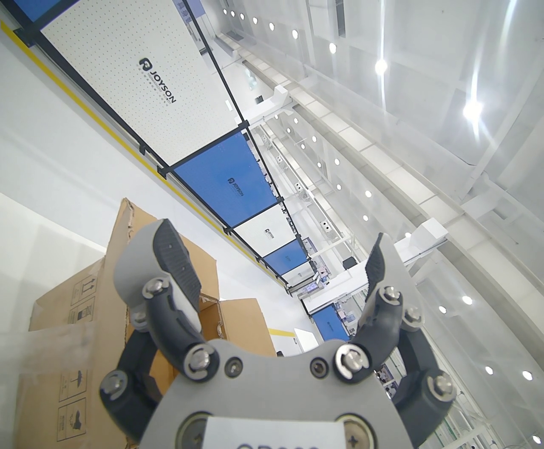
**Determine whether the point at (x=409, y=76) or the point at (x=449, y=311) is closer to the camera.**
point at (x=409, y=76)

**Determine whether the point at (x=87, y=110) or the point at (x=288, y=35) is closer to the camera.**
point at (x=87, y=110)

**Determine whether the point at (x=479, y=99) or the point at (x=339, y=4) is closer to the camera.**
point at (x=479, y=99)

